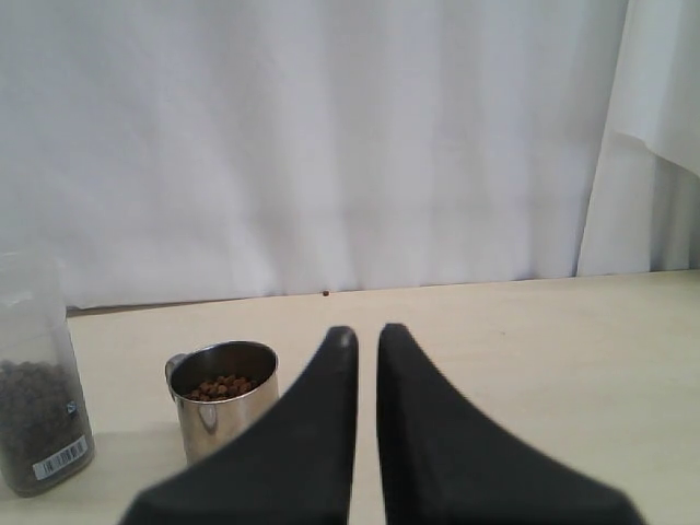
Please report the distance between the lens and the spot at 627,506.
~53 mm.
Please report the distance between the lens and the spot at 490,112.
~668 mm.
Please report the distance between the lens and the spot at 606,307.
~659 mm.
Please report the distance between the lens and the spot at 79,491.
~414 mm.
Please report the distance between the lens and the spot at 76,301.
~699 mm.
Please report the distance between the lens and the spot at 50,108.
~622 mm.
